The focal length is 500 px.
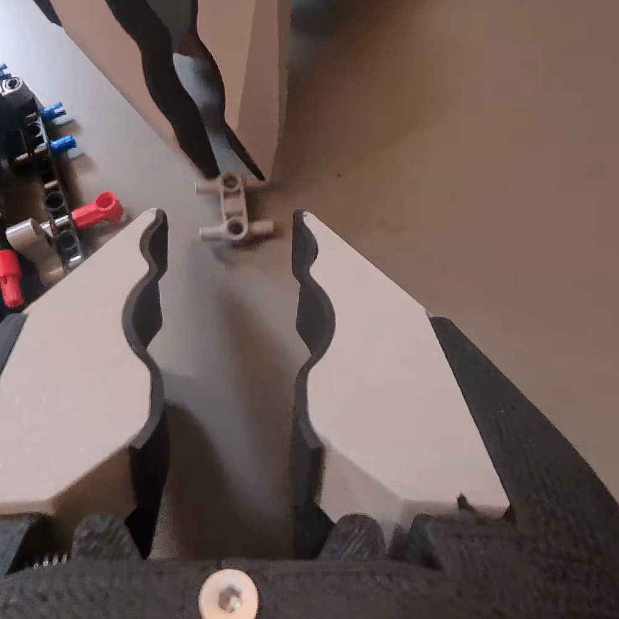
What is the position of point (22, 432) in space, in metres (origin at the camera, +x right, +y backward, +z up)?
(-0.042, -0.068, -0.017)

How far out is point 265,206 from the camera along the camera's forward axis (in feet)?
0.547

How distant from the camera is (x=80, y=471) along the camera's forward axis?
6.5 cm

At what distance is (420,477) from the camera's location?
0.072 meters

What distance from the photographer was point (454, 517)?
6.9cm

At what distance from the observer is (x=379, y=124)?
176 millimetres

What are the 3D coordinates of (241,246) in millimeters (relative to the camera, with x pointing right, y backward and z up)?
(-24, -163, 22)

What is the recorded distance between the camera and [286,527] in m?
0.144

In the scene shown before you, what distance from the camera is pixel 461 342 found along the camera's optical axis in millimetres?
95

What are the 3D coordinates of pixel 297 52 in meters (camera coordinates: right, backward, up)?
(-0.006, -0.182, 0.099)

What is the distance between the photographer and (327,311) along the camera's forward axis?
9.8 cm

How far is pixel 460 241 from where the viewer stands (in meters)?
0.167
